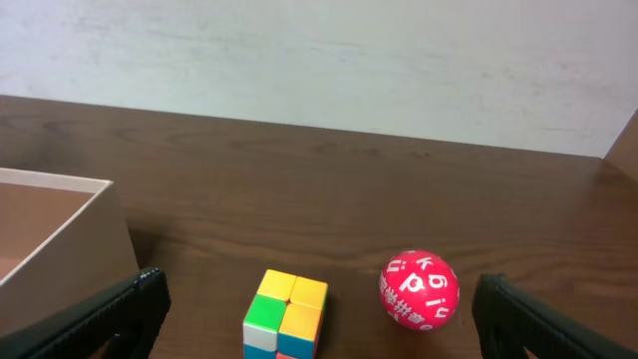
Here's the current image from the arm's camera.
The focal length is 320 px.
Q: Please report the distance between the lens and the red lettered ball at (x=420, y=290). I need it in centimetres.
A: 24.1 centimetres.
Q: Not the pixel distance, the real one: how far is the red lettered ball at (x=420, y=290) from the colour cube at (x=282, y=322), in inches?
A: 4.1 inches.
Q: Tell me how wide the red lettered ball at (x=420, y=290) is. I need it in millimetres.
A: 59 millimetres.
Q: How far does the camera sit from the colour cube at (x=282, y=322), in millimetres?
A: 212 millimetres.
